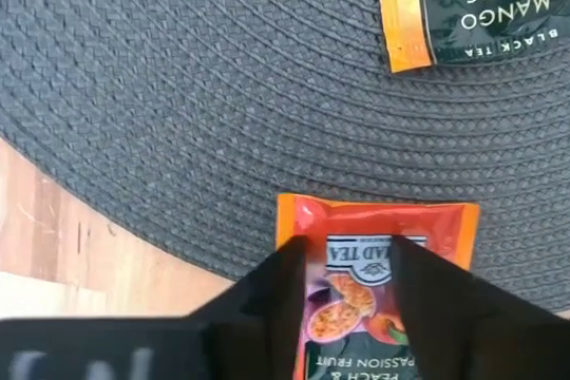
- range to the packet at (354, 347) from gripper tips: 33 mm.
